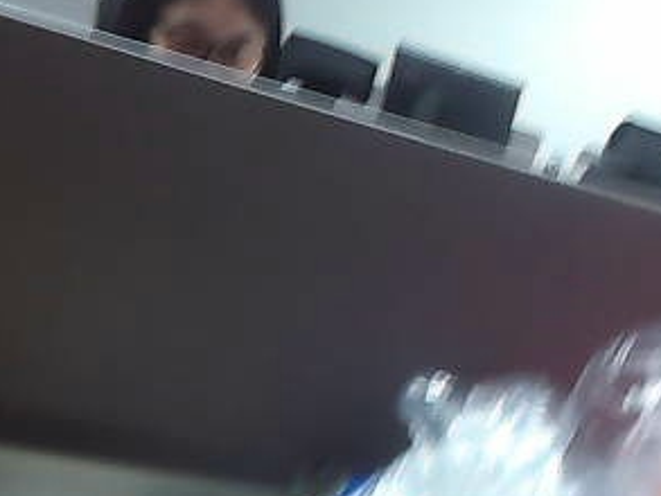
Please tell me the depth of the spot at pixel (x=170, y=300) as seen from the camera.
=> 76.4 centimetres
In the actual world, the spot at pixel (x=594, y=91) is how far from the spot at pixel (x=10, y=213)?
=> 407.1 centimetres
Estimate the camera's range to the spot at pixel (x=328, y=145).
=> 75.6 centimetres
